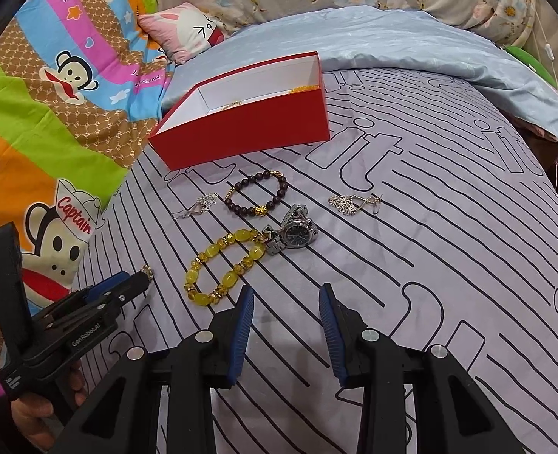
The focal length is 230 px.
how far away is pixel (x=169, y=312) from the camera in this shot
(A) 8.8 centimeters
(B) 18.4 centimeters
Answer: B
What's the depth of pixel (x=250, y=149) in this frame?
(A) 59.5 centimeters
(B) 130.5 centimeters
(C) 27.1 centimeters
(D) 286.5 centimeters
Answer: C
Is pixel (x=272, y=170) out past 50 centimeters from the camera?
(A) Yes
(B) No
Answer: B
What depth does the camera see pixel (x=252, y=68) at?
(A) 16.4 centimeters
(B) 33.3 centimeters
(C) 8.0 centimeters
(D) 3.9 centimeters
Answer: B
